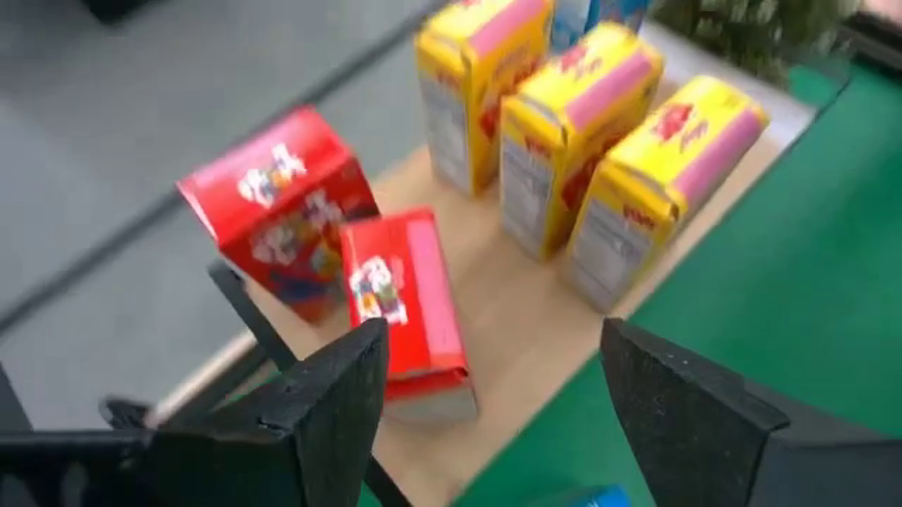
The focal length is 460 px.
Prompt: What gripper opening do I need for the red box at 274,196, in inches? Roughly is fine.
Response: About 3 in

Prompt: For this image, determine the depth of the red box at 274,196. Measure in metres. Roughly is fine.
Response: About 0.20 m

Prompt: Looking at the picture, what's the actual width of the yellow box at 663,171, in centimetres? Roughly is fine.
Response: About 4 cm

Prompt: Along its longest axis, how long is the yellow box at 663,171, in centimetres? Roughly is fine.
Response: About 13 cm

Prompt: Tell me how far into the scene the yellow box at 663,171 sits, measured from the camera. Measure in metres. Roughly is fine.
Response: About 0.18 m

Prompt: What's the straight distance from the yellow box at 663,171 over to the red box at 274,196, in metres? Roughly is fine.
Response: About 0.16 m

